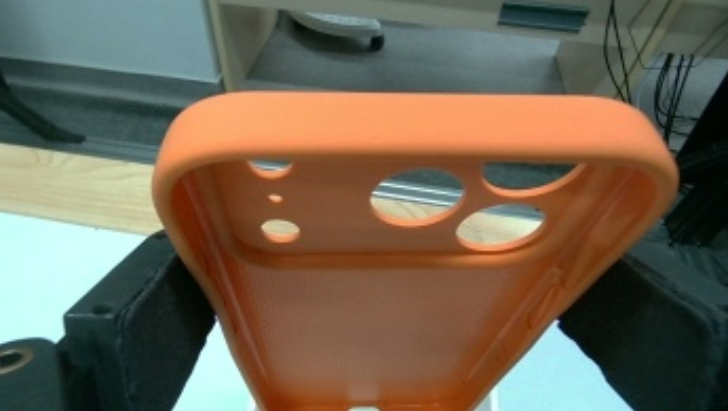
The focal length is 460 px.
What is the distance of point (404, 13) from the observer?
1249 mm

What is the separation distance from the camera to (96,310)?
62 millimetres

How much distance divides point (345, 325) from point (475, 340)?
0.115 ft

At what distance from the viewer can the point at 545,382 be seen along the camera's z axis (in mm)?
281

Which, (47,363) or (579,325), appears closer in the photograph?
(47,363)

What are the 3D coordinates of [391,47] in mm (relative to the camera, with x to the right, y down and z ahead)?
(104, -610, 1789)

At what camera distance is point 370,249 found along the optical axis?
8.3 cm

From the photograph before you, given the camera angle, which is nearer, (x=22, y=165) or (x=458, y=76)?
(x=22, y=165)

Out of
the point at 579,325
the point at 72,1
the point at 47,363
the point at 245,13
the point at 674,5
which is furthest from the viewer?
the point at 245,13

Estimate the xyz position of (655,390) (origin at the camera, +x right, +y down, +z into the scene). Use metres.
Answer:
(0.046, 0.030, 0.074)

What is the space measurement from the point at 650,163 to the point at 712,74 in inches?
84.04

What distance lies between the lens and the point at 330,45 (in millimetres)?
1775

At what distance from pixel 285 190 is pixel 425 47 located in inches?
72.94

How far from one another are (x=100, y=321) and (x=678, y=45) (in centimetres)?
146.8

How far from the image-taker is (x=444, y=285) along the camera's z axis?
0.090 metres

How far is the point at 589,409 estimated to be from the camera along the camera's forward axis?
27.1 cm

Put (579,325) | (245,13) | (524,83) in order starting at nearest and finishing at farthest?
(579,325)
(245,13)
(524,83)

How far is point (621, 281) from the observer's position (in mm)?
80

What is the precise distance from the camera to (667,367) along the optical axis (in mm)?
71

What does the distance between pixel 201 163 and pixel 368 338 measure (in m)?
0.073

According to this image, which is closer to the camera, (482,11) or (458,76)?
(482,11)

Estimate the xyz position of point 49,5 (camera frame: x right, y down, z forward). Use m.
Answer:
(-0.925, -0.590, 1.316)

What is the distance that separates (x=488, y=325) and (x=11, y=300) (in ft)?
1.106
